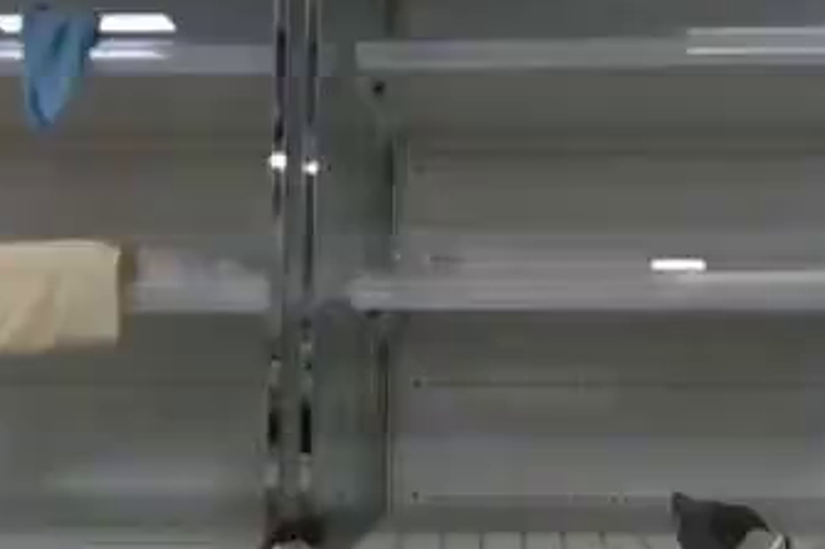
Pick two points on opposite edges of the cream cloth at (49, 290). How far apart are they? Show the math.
Real size ≈ 15.2 cm
Edge pixels: (49, 241), (49, 349)
Apparent size = 349 − 241 = 108 px
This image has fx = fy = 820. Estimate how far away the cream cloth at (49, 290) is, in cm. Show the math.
Distance = focal length × real size ÷ apparent size = 820 × 15.2 ÷ 108 = 115.4 cm
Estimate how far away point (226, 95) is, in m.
1.243
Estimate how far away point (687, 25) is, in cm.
152.6
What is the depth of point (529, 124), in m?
1.427
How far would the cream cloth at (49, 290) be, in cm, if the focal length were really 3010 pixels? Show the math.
Distance = focal length × real size ÷ apparent size = 3010 × 15.2 ÷ 108 = 423.6 cm
